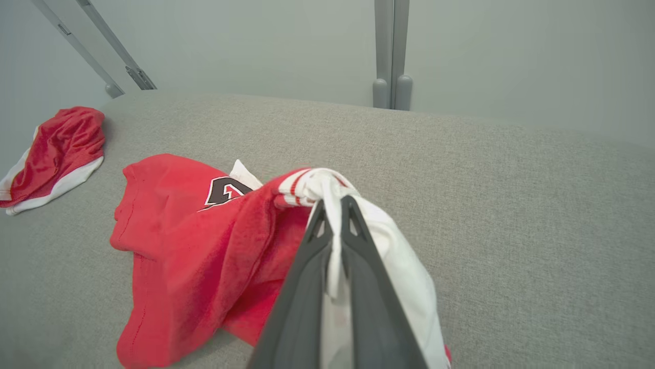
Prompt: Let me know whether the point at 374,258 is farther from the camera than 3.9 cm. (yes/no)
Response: yes

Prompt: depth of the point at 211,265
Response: approximately 17.7 cm

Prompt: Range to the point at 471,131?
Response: approximately 32.4 cm

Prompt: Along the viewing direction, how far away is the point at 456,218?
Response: approximately 25.2 cm

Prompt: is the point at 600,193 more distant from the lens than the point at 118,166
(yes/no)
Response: no

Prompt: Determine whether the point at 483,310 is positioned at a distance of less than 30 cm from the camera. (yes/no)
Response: yes

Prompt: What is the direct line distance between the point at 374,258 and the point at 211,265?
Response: approximately 15.1 cm

